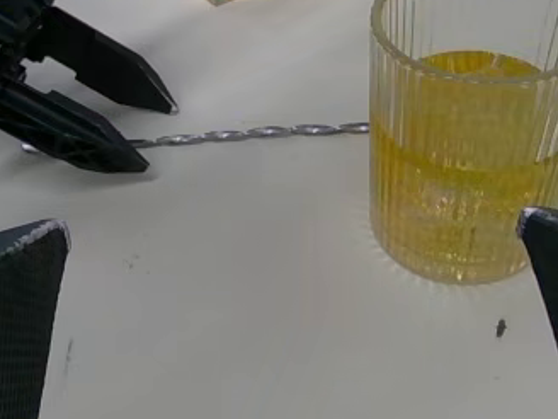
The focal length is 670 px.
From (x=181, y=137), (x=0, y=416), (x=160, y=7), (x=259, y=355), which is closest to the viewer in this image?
(x=0, y=416)

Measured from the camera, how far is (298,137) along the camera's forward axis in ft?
1.027

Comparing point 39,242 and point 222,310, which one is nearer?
point 39,242

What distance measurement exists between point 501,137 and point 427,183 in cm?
2.9

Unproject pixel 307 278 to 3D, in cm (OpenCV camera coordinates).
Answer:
(1.0, 2.7, 26.2)

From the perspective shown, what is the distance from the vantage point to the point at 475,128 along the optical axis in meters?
0.199

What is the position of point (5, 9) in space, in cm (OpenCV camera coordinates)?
(-11.5, -8.4, 27.0)

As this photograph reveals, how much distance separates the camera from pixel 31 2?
0.279 meters

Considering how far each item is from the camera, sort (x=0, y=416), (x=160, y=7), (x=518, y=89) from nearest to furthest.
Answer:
(x=0, y=416)
(x=518, y=89)
(x=160, y=7)

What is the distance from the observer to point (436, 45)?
24.3 cm

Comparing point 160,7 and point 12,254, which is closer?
point 12,254

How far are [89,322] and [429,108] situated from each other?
5.82 inches

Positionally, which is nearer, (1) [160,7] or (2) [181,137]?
(2) [181,137]

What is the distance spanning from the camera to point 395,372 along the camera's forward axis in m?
0.232

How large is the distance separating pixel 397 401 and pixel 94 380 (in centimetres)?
10.5

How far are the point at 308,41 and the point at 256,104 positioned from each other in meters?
0.058

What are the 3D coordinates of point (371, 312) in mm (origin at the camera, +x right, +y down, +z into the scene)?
(33, 38, 249)

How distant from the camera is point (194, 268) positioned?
0.877 ft

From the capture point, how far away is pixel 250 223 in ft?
0.920

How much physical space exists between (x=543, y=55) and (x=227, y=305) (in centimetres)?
14.1

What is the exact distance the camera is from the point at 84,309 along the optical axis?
0.842ft

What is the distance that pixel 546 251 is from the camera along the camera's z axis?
0.321 ft

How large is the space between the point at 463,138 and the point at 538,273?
10.7 centimetres
